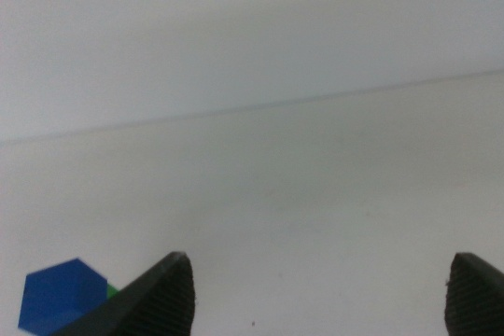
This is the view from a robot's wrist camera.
up/down move to align with the blue cube at x=61, y=297 (tool frame):
16.6 cm down
the blue cube at x=61, y=297 side relative to gripper (left/right):
left
depth reading for the blue cube at x=61, y=297:
37.9 cm
